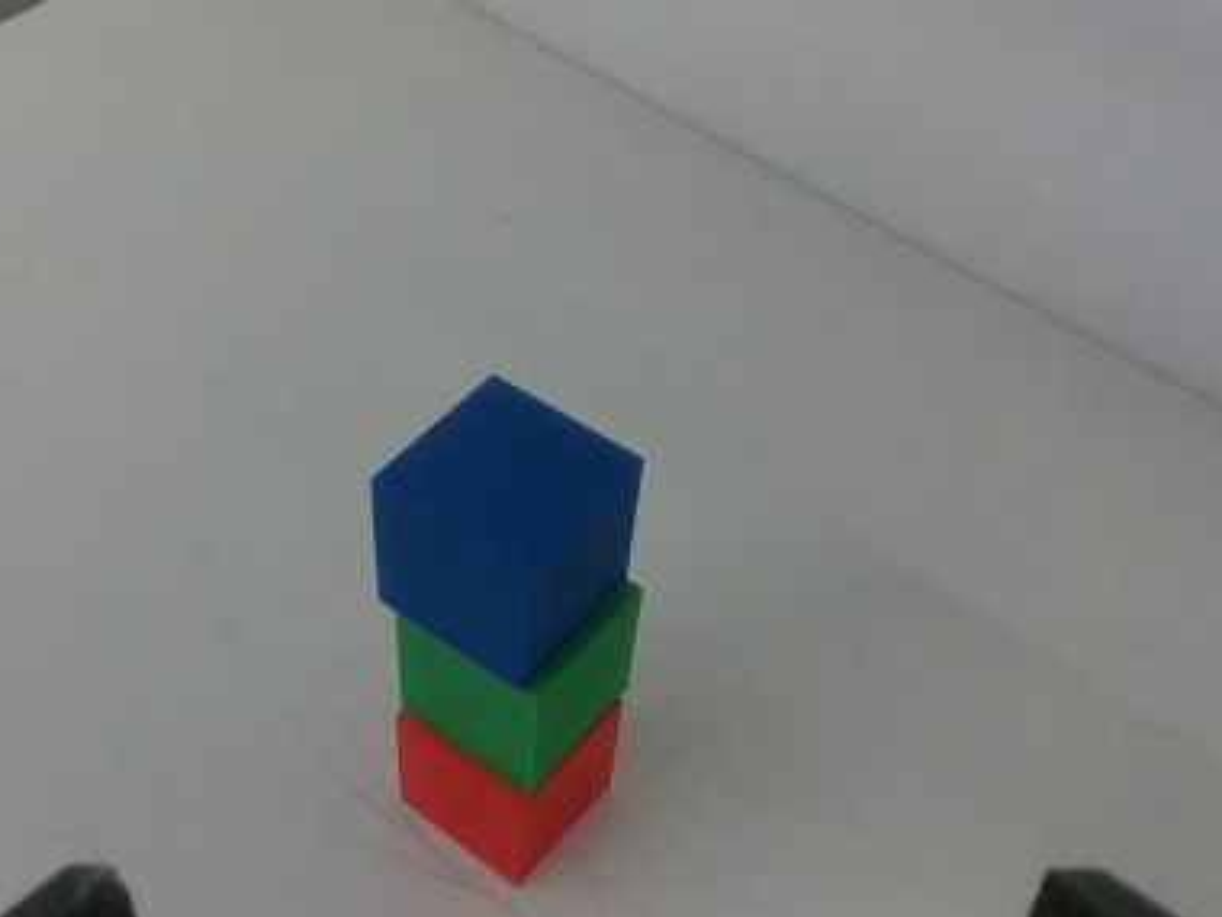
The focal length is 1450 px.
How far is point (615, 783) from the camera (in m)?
0.495
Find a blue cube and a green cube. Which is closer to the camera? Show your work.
Blue cube: pixel (506, 497), depth ≈ 36.1 cm
Green cube: pixel (516, 725), depth ≈ 40.1 cm
Depths: 36.1 < 40.1
Closer: blue cube
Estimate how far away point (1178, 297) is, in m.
0.602
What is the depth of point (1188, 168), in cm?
56.5
